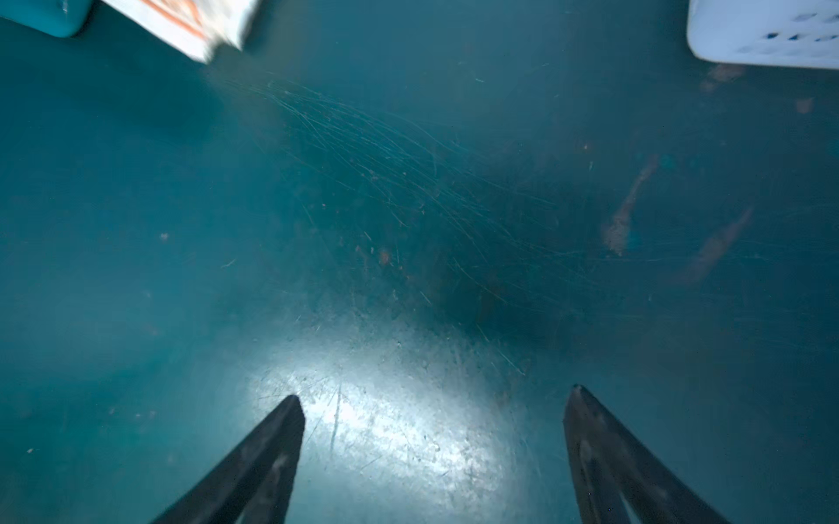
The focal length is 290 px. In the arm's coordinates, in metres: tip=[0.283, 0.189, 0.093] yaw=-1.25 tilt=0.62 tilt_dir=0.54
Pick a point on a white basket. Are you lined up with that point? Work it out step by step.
White basket: at (738, 31)
Spot straight below the gripper: (437, 358)
Offset right in the image ≈ 0.148 m
Offset up in the image ≈ 0.152 m
Image right, in the arm's axes = (cos(yaw), sin(yaw)) = (cos(-1.25), sin(-1.25)) = (0.315, -0.949)
Image up, in the arm's axes = (-sin(yaw), cos(yaw)) = (0.949, 0.315)
Move = offset right × image right + offset up × image up = 0.148 × (0.315, -0.949) + 0.152 × (0.949, 0.315) = (0.191, -0.093) m
New position = tip + move = (0.283, 0.189) + (0.191, -0.093) = (0.474, 0.096) m
Length of the move = √(0.191² + (-0.093)²) = 0.212 m
Lined up (within 0.02 m)? 0.212 ≥ 0.02, so no
